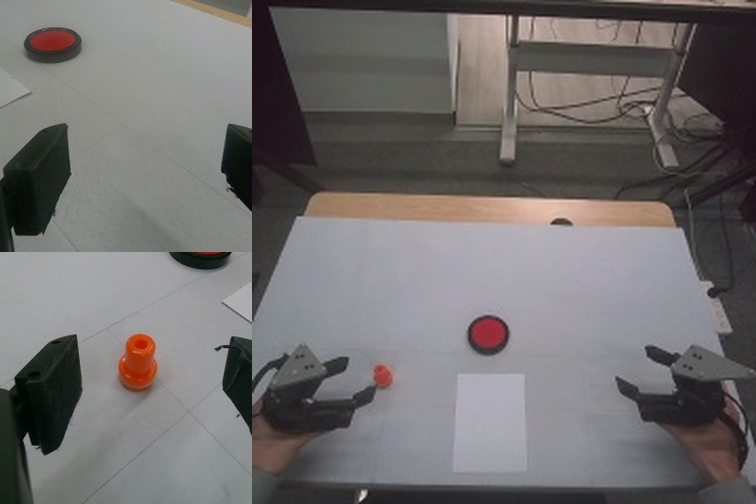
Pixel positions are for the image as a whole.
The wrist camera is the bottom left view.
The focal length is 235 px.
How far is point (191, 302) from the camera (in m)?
0.208
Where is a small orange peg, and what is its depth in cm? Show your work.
Pixel: (137, 362)
Endpoints: (137, 334), (137, 391)
Size in pixels = 391 - 334 = 57 px
Actual size: about 3.6 cm
Distance from the camera = focal length * actual size / size in pixels = 235 * 3.6 / 57 = 14.8 cm
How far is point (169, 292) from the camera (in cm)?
21.3
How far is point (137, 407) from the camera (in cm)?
14.9
